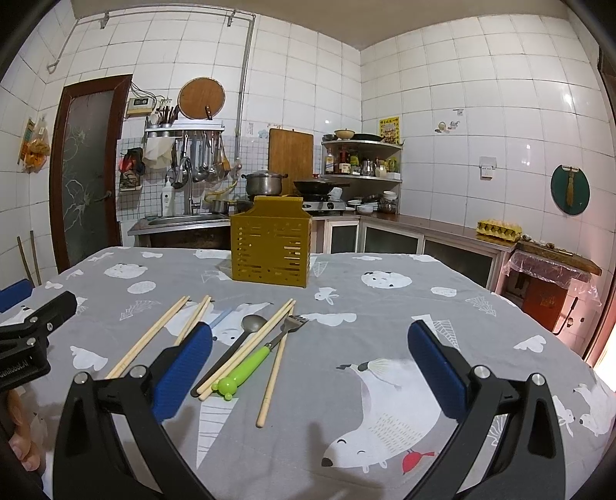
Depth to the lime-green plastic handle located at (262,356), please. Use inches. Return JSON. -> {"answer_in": 9.4}
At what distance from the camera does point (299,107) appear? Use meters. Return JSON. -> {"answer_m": 1.857}
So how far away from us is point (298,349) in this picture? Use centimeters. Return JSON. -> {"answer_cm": 26.5}
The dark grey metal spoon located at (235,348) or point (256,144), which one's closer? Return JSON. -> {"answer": "dark grey metal spoon located at (235,348)"}
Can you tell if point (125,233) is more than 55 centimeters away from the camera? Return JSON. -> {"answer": true}
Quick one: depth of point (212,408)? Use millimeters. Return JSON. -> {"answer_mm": 165}
